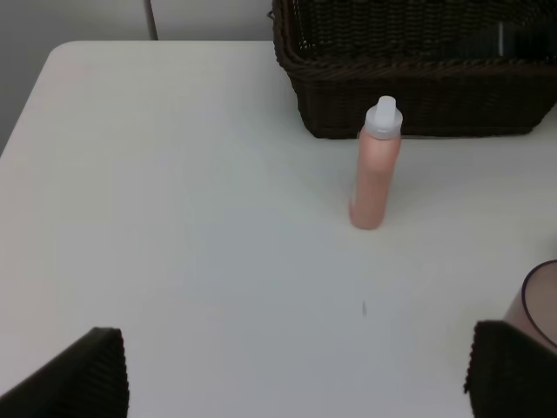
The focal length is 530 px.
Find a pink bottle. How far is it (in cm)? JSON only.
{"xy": [377, 165], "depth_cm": 40.7}
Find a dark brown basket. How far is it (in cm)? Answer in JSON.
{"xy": [426, 100], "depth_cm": 49.5}
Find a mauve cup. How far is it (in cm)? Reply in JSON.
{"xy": [540, 295], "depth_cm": 32.5}
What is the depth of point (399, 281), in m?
0.431
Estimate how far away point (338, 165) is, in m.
0.522
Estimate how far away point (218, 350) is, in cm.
39.1
